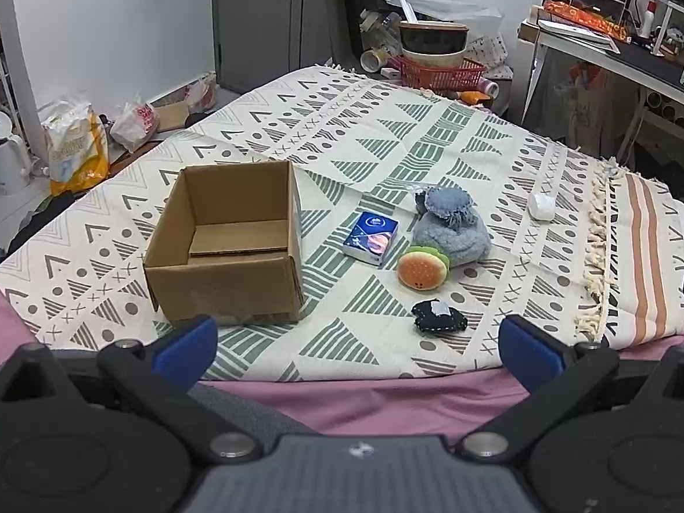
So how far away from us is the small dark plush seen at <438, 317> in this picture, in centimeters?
About 47.1 cm from the camera.
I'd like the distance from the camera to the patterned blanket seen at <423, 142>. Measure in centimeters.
81.1 cm from the camera.
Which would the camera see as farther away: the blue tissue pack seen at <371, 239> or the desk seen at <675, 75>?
The desk, it's more distant.
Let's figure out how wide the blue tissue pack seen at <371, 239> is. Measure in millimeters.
Close to 58 mm.
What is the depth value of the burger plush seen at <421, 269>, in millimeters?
It's about 512 mm away.
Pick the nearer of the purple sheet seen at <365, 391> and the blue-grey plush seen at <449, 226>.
Looks like the purple sheet.
